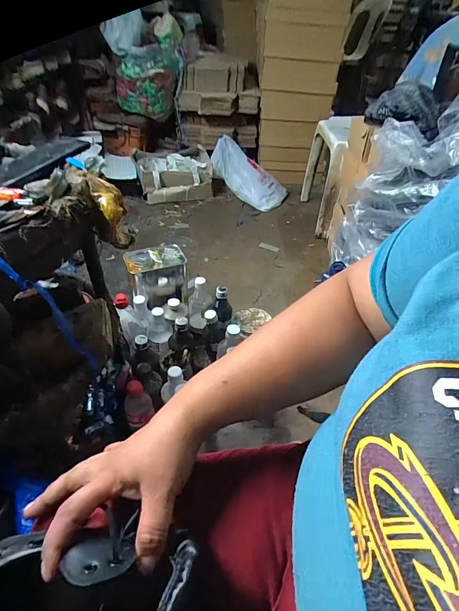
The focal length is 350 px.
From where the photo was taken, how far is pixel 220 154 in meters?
1.585

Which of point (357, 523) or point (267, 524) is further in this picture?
point (267, 524)

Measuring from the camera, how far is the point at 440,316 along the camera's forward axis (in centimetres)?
16.3

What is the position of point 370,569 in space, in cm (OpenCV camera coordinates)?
(5.7, 10.8, 14.2)

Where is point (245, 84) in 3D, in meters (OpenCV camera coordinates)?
(0.070, -0.992, 1.564)

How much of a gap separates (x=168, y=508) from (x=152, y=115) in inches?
68.77

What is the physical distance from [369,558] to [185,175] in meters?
1.663

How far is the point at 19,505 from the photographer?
23.86 inches

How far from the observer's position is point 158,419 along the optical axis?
30.1 cm

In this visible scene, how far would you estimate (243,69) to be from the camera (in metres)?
1.558

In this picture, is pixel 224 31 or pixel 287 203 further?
pixel 224 31

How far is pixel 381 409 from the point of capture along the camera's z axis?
0.163m

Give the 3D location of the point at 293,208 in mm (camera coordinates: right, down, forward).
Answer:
(308, -472, 1695)

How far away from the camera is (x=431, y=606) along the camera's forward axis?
11.2cm

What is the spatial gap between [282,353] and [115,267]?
38.08 inches

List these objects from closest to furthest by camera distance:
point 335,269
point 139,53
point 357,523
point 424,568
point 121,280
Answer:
1. point 424,568
2. point 357,523
3. point 335,269
4. point 121,280
5. point 139,53

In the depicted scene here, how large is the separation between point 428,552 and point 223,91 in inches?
69.87

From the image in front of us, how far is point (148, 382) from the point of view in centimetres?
75.4

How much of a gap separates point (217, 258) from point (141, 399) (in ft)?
2.355

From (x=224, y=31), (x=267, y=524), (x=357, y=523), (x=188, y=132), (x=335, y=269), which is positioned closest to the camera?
(x=357, y=523)

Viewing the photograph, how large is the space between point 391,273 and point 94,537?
0.304 metres

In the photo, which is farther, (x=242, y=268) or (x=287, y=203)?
(x=287, y=203)

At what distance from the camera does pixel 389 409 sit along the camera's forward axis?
0.159 meters
